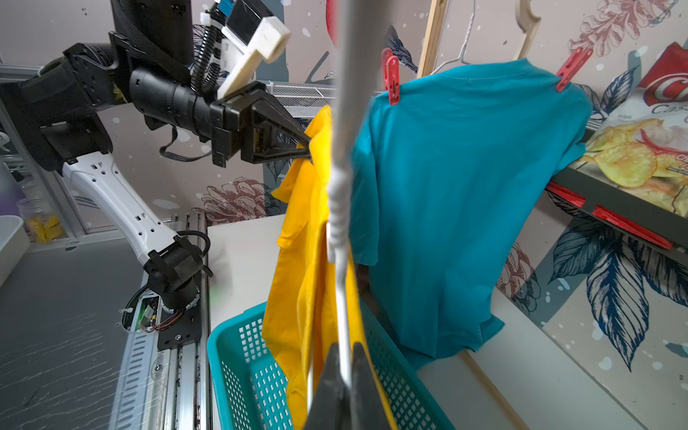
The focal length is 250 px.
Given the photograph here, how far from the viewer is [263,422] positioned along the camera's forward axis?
0.41m

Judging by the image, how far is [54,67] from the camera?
0.986 feet

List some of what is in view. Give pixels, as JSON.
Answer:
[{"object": "hanger wire", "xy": [343, 142]}]

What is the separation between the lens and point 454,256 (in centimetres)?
53.4

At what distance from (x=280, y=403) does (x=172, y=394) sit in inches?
7.09

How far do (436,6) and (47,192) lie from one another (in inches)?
36.35

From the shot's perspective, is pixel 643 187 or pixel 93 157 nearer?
pixel 643 187

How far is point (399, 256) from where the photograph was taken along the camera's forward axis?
0.45 metres

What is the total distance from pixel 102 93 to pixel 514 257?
890 mm

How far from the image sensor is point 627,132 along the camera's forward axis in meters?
0.39

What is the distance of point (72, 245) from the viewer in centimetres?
64.4

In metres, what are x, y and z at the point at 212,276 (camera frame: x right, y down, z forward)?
(-0.320, 0.138, 0.621)

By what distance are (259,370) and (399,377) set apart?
0.825ft

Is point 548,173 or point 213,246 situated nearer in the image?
point 548,173

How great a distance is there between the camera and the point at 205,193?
77.9 centimetres

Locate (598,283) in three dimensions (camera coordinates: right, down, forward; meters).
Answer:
(0.551, 0.137, 0.554)

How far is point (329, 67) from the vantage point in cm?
73.2

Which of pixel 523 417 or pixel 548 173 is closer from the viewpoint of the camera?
pixel 548 173
